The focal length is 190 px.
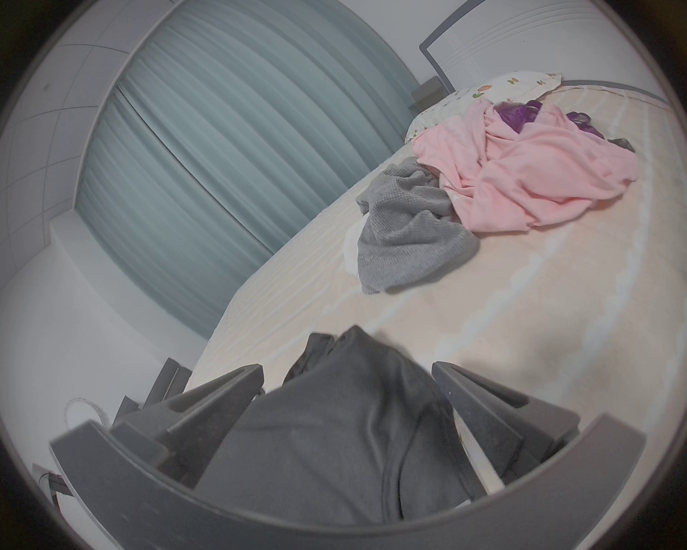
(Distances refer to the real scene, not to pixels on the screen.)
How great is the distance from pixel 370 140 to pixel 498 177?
1.287 meters

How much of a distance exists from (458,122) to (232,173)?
1450mm

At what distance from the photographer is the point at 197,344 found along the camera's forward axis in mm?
1923

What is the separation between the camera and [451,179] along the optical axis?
0.603 feet

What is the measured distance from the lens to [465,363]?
0.375 ft

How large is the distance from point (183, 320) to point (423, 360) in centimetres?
280.0

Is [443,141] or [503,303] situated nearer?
[503,303]

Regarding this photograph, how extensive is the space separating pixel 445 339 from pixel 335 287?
208 mm

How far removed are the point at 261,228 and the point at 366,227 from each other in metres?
1.327

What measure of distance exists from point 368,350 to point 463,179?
21.4 centimetres

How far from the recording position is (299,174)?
3.897 ft

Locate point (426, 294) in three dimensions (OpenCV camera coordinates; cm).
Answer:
(8.6, 1.9, 18.2)

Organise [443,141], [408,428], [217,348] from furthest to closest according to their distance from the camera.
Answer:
1. [217,348]
2. [443,141]
3. [408,428]

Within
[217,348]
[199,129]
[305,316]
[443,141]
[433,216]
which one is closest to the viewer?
[433,216]

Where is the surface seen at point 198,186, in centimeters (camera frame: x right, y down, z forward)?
(-113.8, -69.8, 114.3)

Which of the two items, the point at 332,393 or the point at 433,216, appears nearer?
the point at 332,393

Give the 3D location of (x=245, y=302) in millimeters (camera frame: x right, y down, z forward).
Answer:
(-457, 125, 801)

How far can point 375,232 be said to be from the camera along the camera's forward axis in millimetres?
210

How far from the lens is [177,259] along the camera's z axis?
146.5cm

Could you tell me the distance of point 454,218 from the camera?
0.191 metres

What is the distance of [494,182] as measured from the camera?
139 millimetres

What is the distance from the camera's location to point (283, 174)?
1179mm

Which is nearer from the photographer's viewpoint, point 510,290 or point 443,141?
point 510,290
